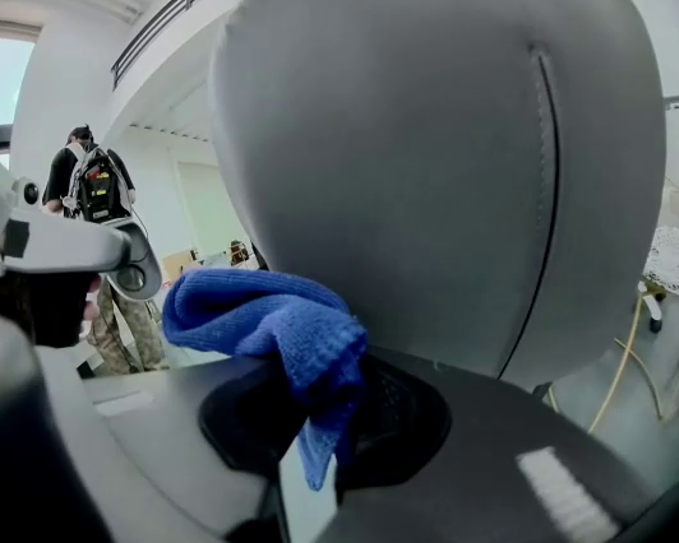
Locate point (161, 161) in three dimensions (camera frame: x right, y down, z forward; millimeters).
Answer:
(-2686, -1585, 1941)

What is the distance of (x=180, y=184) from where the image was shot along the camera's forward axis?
2.350 meters

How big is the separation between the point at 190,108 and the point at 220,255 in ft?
7.031

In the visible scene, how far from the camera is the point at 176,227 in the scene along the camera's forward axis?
2313 mm

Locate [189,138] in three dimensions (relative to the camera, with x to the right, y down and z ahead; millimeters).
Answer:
(-2603, -2240, 2307)

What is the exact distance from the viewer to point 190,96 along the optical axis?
4.558 feet

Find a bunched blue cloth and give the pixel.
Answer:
(271, 320)

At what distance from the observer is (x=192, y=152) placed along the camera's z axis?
2.452m

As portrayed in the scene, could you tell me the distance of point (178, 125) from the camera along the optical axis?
1.830 meters

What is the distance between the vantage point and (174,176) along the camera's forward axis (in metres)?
2.214

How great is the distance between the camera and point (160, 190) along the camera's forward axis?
2003 millimetres

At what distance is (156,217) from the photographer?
1977 mm
